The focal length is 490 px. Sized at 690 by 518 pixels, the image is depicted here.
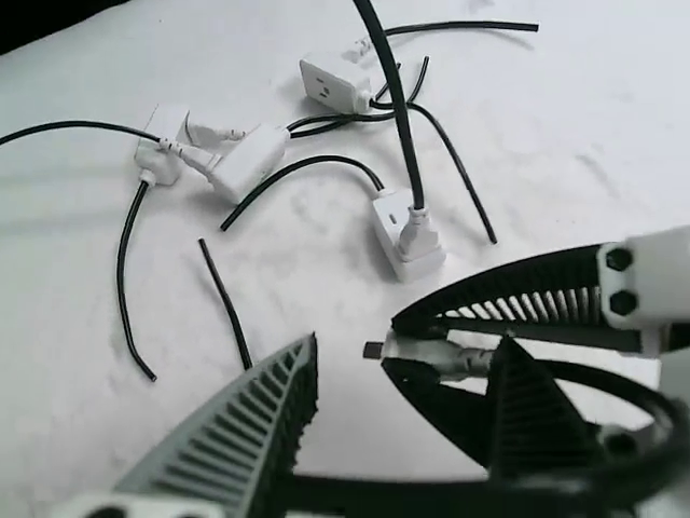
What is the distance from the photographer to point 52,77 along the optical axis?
371 millimetres

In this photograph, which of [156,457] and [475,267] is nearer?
[156,457]

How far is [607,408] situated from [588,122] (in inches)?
7.08

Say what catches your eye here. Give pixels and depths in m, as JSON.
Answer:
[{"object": "white outlet socket", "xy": [401, 232], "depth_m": 0.255}]

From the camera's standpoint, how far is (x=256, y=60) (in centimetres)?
36.2

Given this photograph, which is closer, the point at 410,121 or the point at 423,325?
the point at 423,325

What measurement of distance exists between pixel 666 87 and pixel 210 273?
31.9cm

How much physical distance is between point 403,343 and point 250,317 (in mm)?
145

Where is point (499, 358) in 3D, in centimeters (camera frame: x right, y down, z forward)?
(3.6, 2.3, 11.5)

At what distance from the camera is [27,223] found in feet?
1.034

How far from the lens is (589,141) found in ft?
1.012

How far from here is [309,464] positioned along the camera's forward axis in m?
0.241

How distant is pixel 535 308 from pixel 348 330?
15.0 centimetres

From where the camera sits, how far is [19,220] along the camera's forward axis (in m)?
0.317

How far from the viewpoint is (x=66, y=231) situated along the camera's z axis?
1.019 ft

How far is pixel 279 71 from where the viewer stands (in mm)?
356

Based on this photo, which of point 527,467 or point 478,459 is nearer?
point 527,467

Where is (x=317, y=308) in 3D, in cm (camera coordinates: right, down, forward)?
(-1.6, 2.7, 27.5)
